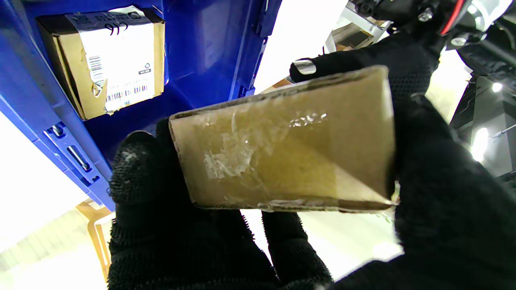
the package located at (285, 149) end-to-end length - 3 inches.
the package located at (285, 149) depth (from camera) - 3 inches.
